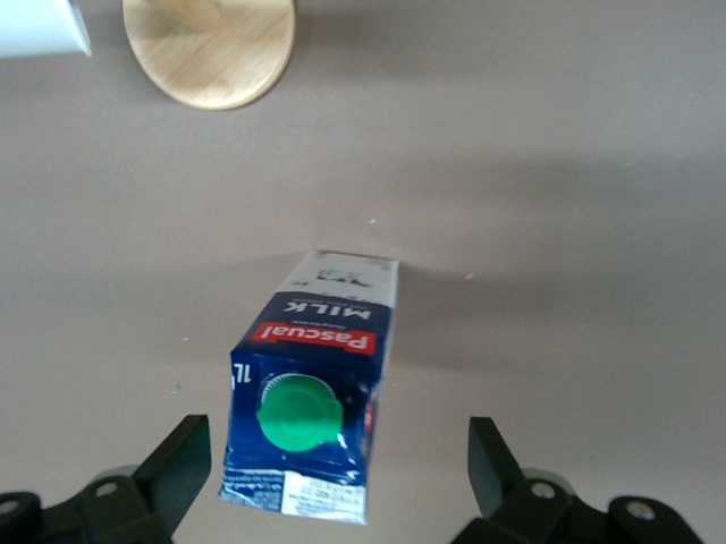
how much deeper in the frame is pixel <486, 339> than the milk seen at <309, 391>
Answer:
That's about 0.201 meters.
Find the real distance, not the image one, between pixel <229, 108> and pixel <415, 180>.
Answer:
approx 0.155 meters
Is pixel <521, 405> set back farther from the camera than pixel <663, 54>? Yes or no?
Answer:
Yes
Roughly how far is the milk seen at <309, 391> from pixel <663, 54> in the actual scene?
Answer:
That's roughly 0.338 meters.
Does the camera see pixel <36, 36> from a shorter distance than pixel <587, 160>? Yes or no?
Answer:
Yes
Check: pixel <415, 180> nearer than 0.7 meters to camera? Yes or no?
Answer:
Yes
How far is pixel <521, 405> to pixel <486, 339>?
Answer:
Best guess: 0.075 meters.
How far away from the viewer does pixel <229, 108> sit?
Answer:
Maybe 0.337 meters.
